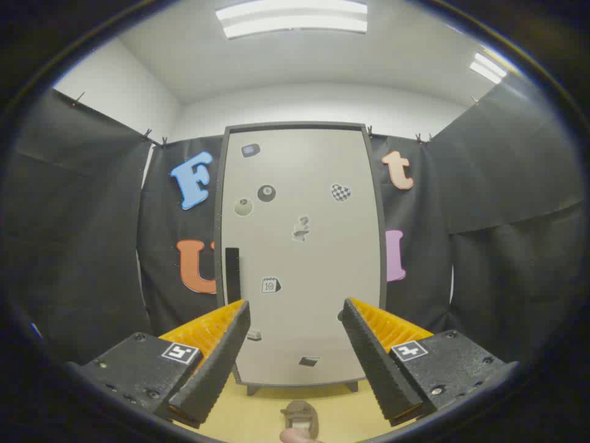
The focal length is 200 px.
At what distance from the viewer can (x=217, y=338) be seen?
8.8 cm

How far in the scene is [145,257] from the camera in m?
0.924

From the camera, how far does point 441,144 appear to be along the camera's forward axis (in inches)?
32.79

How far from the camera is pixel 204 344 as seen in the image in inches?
3.07

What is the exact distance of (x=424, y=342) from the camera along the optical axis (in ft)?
0.206

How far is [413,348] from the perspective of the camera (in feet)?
0.200

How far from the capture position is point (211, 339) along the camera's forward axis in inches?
3.33
